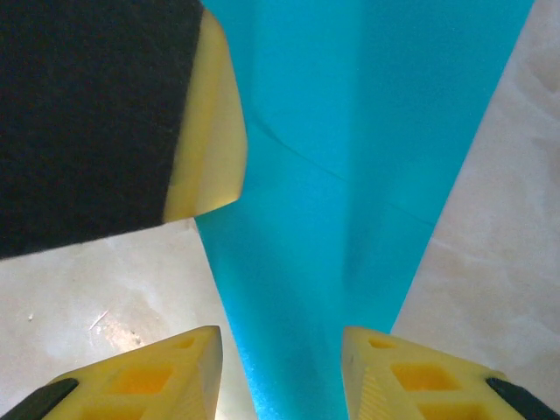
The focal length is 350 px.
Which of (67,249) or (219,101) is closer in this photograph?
(219,101)

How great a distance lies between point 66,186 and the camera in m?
0.04

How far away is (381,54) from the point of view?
0.12 metres

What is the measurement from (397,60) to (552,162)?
5.9 centimetres

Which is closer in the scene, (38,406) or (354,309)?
(38,406)

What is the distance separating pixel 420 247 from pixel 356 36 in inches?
2.97

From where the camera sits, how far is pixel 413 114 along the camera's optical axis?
114mm

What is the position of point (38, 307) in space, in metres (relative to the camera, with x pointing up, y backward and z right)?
(-0.034, -0.122, -0.087)

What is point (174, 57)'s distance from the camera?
0.05 m

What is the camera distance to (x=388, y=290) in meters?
0.11

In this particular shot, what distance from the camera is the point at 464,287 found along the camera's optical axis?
0.11 m

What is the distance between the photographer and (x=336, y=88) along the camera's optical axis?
11.8 cm

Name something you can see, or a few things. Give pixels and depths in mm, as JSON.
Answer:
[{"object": "plane", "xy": [351, 130], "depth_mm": 116}]

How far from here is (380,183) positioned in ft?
0.37

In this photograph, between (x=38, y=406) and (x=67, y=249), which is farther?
(x=67, y=249)

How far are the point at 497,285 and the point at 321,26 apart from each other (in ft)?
0.34

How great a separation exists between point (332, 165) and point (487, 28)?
0.07 metres

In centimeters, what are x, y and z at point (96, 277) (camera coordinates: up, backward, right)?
(-2.3, -12.1, -6.5)
